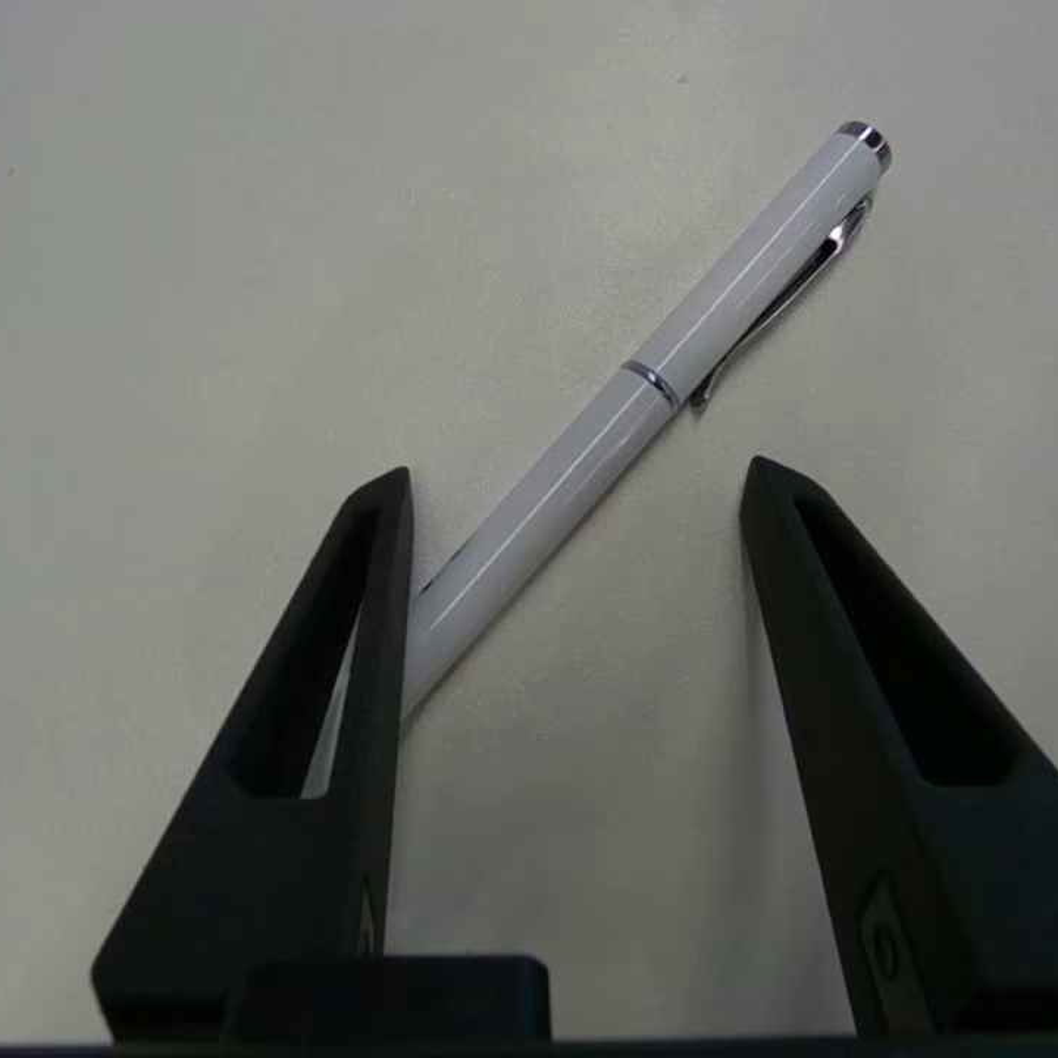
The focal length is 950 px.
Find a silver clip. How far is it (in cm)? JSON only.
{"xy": [836, 240], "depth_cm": 12.3}
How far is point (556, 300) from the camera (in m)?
0.124
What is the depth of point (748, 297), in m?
0.120
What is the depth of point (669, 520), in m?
0.120
